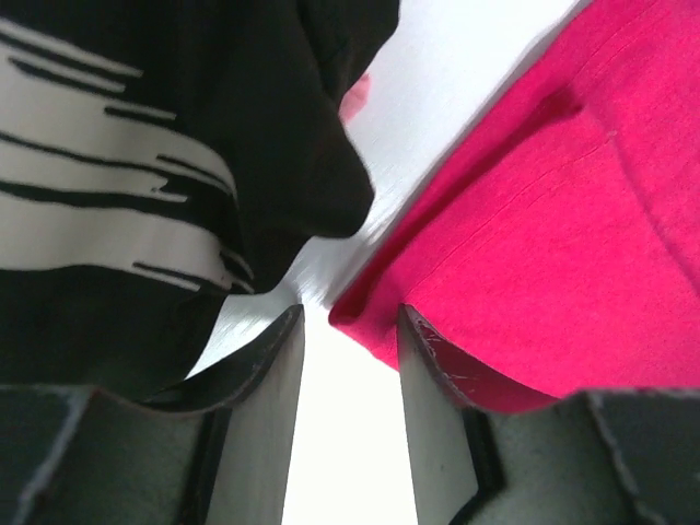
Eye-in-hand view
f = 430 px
At what distance from the camera does the surface at <211, 314> appear?
(a) 0.236 m (b) 0.110 m
Answer: b
Quick one: depth of the surface at <216, 256>?
(a) 0.097 m (b) 0.048 m
Answer: a
I want to know how far the surface at <503, 25> is from the camera.
(a) 0.236 m (b) 0.126 m
Answer: b
What depth does the camera see the surface at <473, 263> at?
(a) 0.159 m (b) 0.335 m
Answer: a
I want to know how far the surface at <442, 88> is from the camera.
(a) 0.082 m (b) 0.202 m (c) 0.129 m (d) 0.316 m
Answer: c
